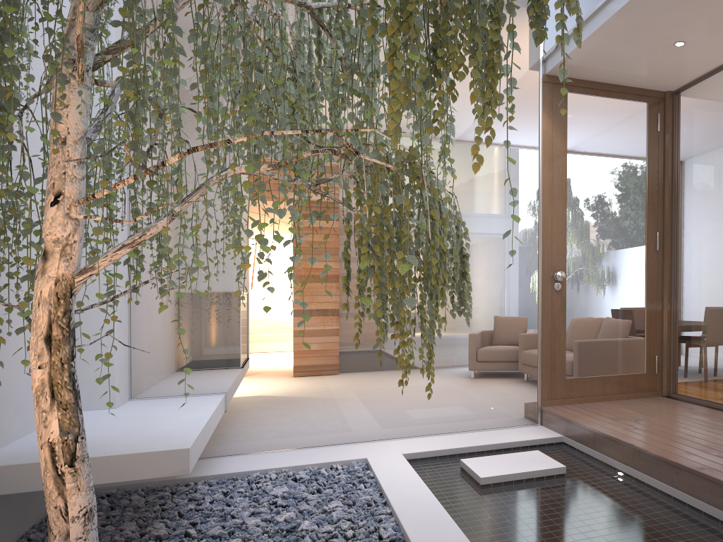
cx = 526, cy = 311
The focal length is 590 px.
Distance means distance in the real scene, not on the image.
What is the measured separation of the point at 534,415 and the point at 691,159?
7.49 ft

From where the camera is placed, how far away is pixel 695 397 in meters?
4.54

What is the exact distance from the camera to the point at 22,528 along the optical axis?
8.20ft

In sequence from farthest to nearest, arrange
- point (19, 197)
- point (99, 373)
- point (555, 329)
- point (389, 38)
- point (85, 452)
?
1. point (555, 329)
2. point (99, 373)
3. point (19, 197)
4. point (85, 452)
5. point (389, 38)

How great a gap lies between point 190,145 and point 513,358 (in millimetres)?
2521

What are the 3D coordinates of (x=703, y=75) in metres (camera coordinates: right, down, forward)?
(1.27, -1.76, 4.43)

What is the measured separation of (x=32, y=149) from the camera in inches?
103

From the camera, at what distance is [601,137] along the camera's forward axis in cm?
459

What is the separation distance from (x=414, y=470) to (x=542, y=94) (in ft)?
9.17

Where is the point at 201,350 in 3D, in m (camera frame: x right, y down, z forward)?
(-1.96, 0.24, 3.57)

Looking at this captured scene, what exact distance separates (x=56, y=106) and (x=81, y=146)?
10cm

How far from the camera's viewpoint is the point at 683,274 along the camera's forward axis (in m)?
4.67

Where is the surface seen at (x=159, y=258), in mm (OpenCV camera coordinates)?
(-1391, -197, 2229)

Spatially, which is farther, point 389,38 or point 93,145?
point 93,145

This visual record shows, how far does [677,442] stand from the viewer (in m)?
3.27

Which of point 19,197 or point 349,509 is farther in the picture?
point 349,509

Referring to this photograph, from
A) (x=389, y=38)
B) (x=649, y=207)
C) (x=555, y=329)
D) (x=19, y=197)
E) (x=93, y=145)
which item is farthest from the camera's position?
(x=649, y=207)

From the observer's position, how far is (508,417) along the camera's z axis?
4327mm

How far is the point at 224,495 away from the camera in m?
3.01

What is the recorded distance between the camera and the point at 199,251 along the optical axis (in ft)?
6.18

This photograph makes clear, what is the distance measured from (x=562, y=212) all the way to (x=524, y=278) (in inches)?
22.8

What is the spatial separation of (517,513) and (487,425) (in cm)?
155

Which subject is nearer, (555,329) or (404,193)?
(404,193)
